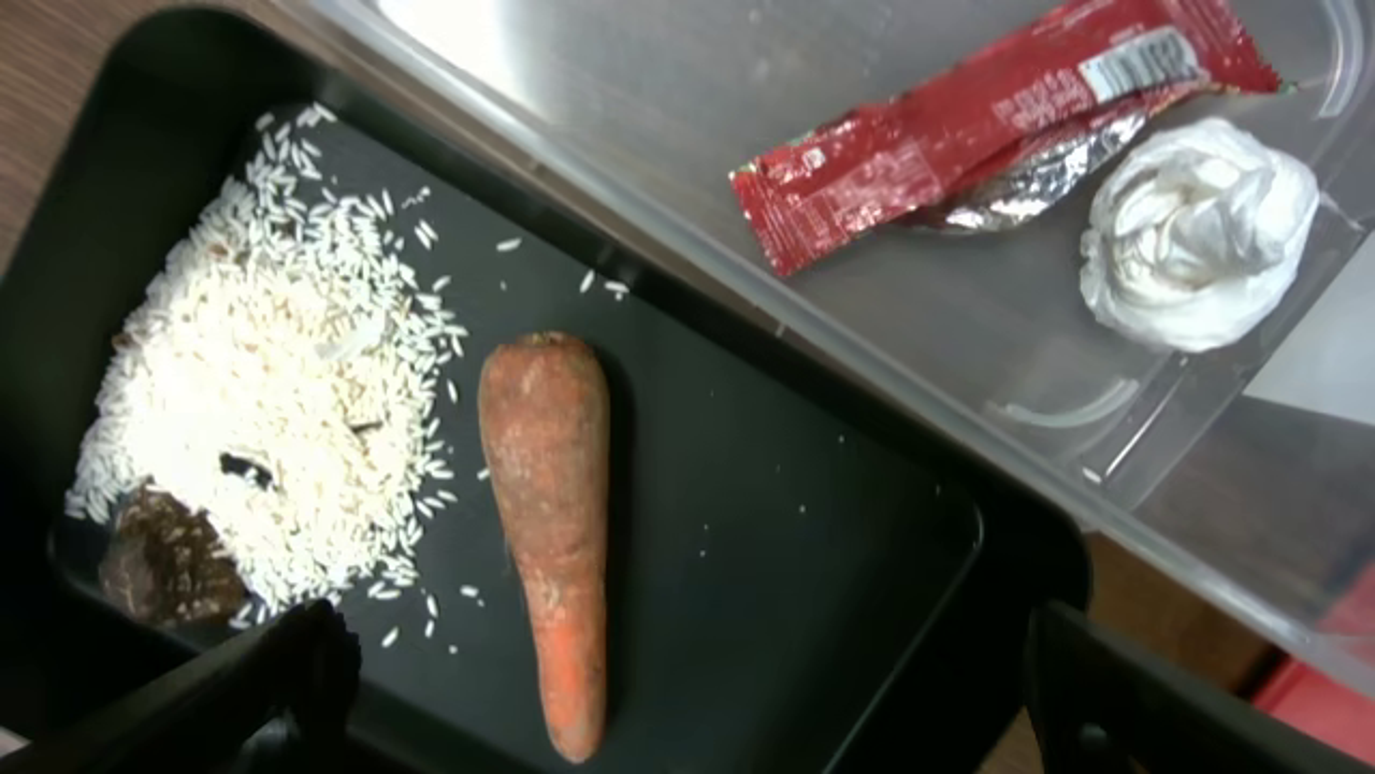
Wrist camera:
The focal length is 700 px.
Query: ok so the crumpled white tissue at (1199, 226) and the rice at (261, 398), which one is further away from the camera in this shot
Answer in a sentence.
Result: When the crumpled white tissue at (1199, 226) and the rice at (261, 398) are compared by camera distance, the farther is the rice.
Query: gripper aperture needed for the crumpled white tissue at (1199, 226)? Answer in a sentence.
Result: To grasp the crumpled white tissue at (1199, 226), the gripper must open about 4.8 cm.
Query: From the camera, how far is the carrot at (555, 527)? Answer in a sentence.
Result: The estimated depth of the carrot at (555, 527) from the camera is 18.3 cm.
